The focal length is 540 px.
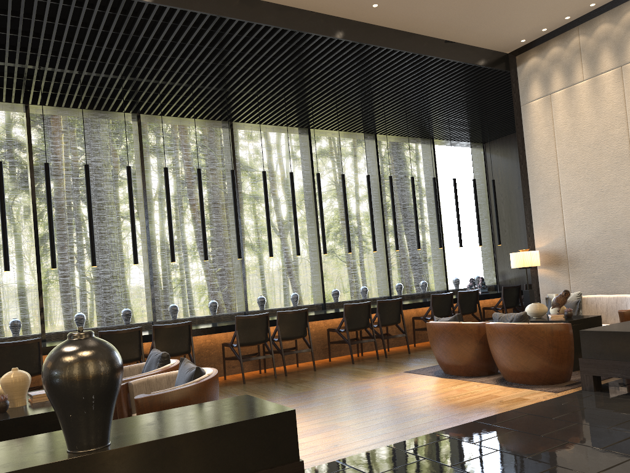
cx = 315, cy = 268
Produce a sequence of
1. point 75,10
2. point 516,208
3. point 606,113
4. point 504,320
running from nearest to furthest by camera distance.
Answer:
point 504,320 < point 75,10 < point 606,113 < point 516,208

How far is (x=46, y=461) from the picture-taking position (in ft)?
6.80

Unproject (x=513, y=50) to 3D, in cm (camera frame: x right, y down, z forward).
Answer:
(282, -309, 774)

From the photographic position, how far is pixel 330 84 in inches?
305

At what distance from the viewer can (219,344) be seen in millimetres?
7372

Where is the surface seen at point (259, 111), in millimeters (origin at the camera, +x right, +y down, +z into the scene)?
(-869, -2486, 8598)

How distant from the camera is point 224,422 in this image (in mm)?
2446

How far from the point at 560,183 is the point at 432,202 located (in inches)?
162

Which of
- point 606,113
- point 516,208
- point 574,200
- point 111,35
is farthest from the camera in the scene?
point 516,208

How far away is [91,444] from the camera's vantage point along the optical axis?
2.16m

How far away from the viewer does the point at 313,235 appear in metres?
9.74

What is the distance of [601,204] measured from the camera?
267 inches

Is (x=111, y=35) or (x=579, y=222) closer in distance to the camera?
(x=111, y=35)

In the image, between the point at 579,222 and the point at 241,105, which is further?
the point at 241,105

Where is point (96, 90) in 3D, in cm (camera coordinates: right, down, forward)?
(-313, -255, 781)

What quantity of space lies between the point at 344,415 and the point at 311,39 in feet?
14.1

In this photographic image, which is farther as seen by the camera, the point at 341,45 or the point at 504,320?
the point at 341,45

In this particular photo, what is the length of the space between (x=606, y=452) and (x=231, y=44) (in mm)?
5529

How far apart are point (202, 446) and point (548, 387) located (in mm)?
3685

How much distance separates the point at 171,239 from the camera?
23.5 ft

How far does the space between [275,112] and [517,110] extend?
366cm

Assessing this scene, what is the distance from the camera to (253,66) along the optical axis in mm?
7023

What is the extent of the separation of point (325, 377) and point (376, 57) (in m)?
4.10
